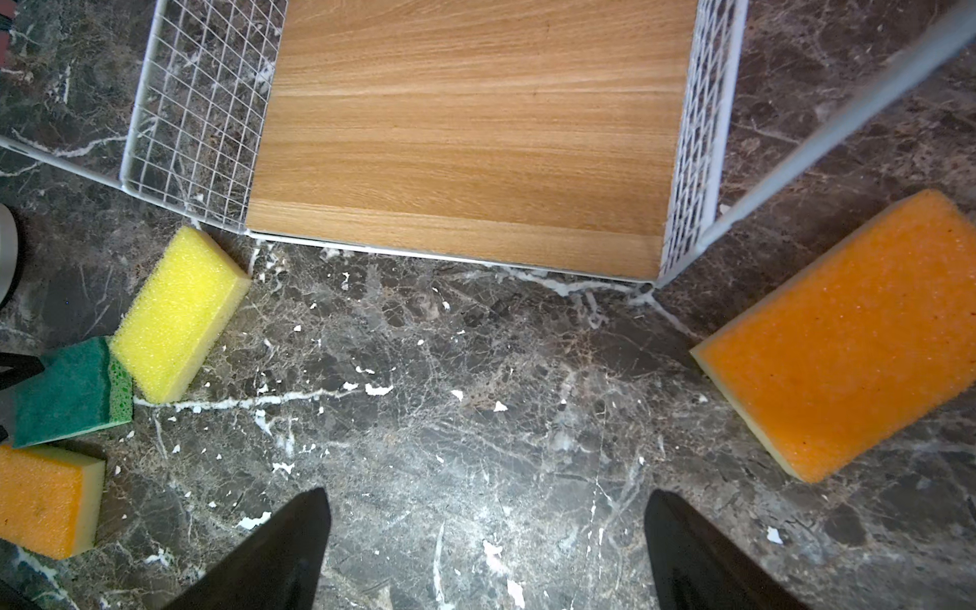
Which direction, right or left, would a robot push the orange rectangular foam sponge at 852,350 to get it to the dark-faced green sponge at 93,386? left
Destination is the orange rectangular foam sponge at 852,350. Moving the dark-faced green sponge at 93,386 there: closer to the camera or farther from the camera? closer
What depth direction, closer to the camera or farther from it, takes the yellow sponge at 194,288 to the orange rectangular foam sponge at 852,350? closer
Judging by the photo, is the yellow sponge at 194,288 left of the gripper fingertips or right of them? left
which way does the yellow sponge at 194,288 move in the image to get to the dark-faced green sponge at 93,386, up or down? down
